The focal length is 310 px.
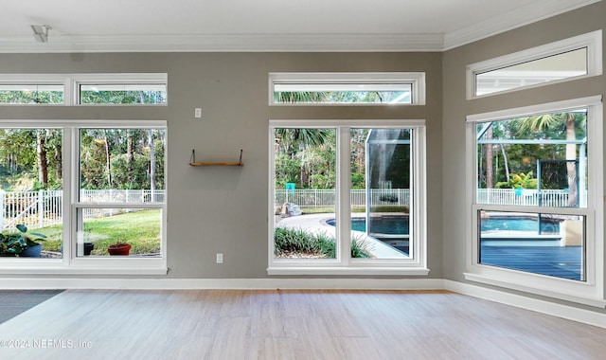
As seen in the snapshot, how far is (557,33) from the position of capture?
2.88 meters

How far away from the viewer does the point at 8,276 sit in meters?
3.53

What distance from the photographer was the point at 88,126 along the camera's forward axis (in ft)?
11.7

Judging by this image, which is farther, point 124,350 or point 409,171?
point 409,171

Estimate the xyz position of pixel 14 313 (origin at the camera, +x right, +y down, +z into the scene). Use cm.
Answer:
(-271, 125, 289)

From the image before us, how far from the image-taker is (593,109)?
274 cm

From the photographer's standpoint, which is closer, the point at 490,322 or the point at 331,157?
the point at 490,322

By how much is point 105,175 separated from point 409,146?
364 centimetres

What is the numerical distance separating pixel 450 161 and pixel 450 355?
6.84 ft

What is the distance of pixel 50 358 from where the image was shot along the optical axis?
217 centimetres

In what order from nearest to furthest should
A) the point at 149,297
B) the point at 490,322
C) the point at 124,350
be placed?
the point at 124,350 < the point at 490,322 < the point at 149,297

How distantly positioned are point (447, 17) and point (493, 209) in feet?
6.80

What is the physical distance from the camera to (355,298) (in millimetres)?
3283

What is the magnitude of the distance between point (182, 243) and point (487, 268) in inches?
134

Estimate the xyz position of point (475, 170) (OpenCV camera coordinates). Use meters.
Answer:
(1.92, -0.11, 3.42)

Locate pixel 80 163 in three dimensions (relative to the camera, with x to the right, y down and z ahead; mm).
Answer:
(-2639, -196, 3635)

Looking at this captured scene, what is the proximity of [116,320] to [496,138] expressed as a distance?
4143 mm

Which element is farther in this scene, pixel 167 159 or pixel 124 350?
pixel 167 159

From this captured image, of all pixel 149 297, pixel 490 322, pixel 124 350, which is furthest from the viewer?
pixel 149 297

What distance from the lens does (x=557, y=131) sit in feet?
9.64

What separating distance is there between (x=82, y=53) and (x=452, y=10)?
4.07 m

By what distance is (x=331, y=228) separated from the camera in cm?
372

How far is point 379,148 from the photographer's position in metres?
3.69
